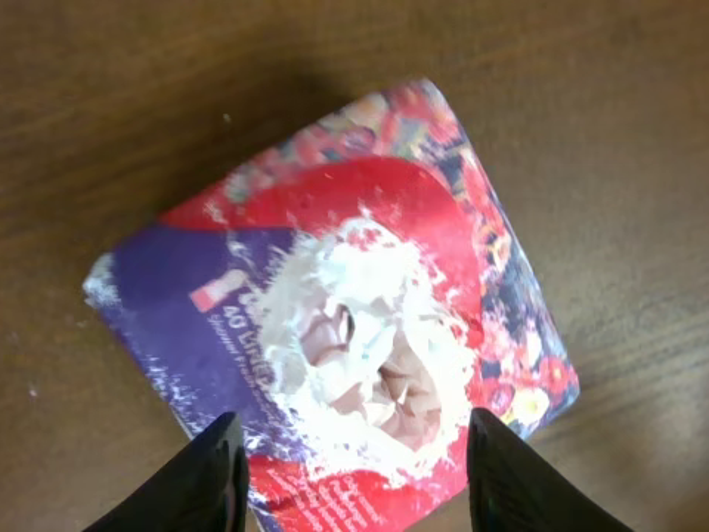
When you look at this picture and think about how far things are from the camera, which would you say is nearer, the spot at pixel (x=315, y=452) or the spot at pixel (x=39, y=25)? Comparing the spot at pixel (x=315, y=452) with the spot at pixel (x=39, y=25), the nearer to the camera is the spot at pixel (x=315, y=452).
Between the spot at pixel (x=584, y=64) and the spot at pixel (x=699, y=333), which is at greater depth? Between the spot at pixel (x=584, y=64) and the spot at pixel (x=699, y=333), the more distant from the lens is the spot at pixel (x=699, y=333).
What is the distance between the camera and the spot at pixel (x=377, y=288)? The z-distance from the camera to the spot at pixel (x=377, y=288) is 14.0 cm.
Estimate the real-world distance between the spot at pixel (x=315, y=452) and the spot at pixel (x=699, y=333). The segment joining the spot at pixel (x=315, y=452) and the spot at pixel (x=699, y=333) has a length of 20.9 cm.
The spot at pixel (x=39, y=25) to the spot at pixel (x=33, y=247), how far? A string stretched from the spot at pixel (x=39, y=25) to the spot at pixel (x=33, y=247) would measure 8.0 cm.
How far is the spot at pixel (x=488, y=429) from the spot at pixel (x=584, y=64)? The straight-line distance between the spot at pixel (x=488, y=429) and the spot at pixel (x=584, y=64) is 18.5 cm.
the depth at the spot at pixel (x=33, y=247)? The spot at pixel (x=33, y=247) lies at roughly 18.2 cm from the camera.
